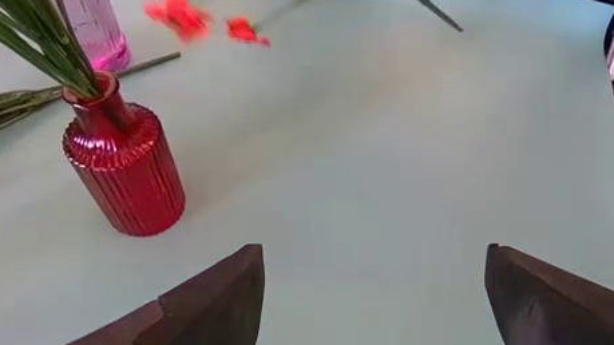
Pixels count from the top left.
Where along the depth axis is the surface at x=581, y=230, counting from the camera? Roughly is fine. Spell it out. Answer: Three hundred fifty millimetres.
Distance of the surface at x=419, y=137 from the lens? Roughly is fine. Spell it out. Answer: Four hundred six millimetres.
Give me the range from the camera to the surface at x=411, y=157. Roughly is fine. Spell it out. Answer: Three hundred ninety-one millimetres.
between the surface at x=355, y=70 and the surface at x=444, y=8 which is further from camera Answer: The surface at x=444, y=8.
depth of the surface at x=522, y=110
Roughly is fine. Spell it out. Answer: Four hundred thirty-four millimetres.
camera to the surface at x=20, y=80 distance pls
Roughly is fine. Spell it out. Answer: Four hundred twenty-five millimetres.
